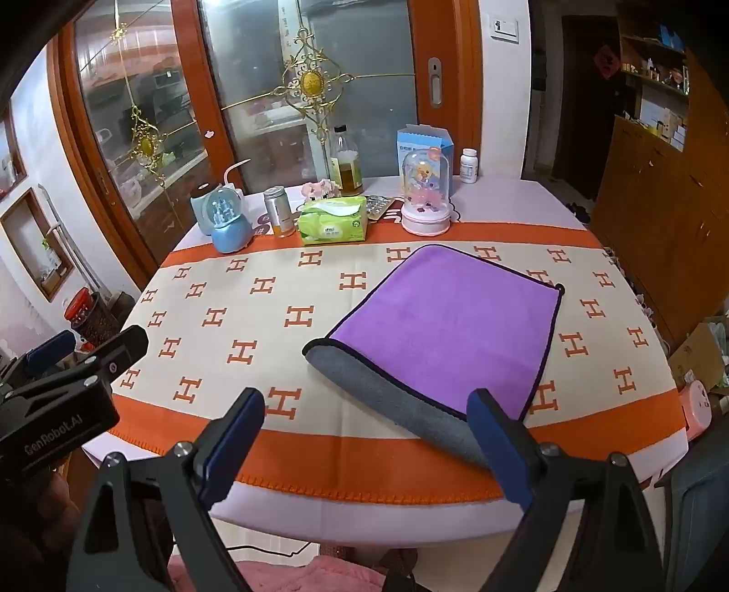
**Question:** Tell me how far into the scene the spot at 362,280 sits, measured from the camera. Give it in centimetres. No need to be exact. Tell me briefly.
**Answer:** Around 48 centimeters.

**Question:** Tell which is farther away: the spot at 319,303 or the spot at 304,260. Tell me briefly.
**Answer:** the spot at 304,260

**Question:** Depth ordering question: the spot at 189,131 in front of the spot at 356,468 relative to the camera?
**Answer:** no

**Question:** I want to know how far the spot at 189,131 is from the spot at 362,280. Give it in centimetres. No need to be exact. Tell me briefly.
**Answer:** Approximately 87 centimeters.

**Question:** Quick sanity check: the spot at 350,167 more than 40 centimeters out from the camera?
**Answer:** yes

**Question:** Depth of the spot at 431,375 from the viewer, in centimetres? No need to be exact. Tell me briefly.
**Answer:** Somewhere near 34 centimeters.

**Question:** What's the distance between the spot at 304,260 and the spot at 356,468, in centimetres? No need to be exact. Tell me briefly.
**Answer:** They're about 40 centimeters apart.

